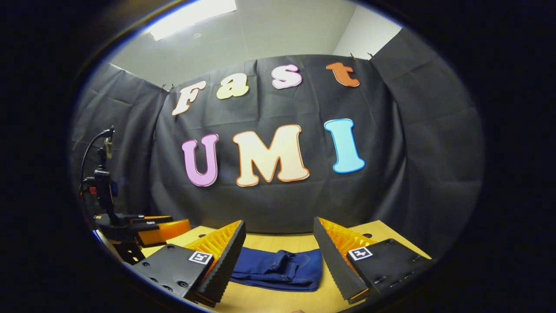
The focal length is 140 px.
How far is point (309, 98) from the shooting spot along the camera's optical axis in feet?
2.349

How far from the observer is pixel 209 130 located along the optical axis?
2.392 ft

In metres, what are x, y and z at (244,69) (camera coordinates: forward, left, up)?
(0.761, 0.243, 0.723)

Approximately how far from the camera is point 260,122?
0.727m

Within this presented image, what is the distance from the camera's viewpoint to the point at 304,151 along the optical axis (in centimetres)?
67.0

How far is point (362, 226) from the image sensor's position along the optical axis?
0.556m

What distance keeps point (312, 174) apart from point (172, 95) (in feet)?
3.695

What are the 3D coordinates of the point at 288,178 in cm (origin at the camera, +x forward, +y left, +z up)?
(66.3, -4.7, -9.9)

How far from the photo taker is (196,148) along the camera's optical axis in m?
0.730

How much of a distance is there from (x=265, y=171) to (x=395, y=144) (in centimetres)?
76.7

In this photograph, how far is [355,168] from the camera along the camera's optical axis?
0.607 meters

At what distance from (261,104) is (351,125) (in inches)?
20.34

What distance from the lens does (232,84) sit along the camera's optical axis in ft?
2.438

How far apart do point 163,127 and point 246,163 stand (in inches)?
27.63

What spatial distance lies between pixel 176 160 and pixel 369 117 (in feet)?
3.986

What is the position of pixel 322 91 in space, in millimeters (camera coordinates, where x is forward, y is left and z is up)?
(707, -263, 462)

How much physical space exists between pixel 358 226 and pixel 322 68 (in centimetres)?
114.1

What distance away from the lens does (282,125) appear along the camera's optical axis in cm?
70.7
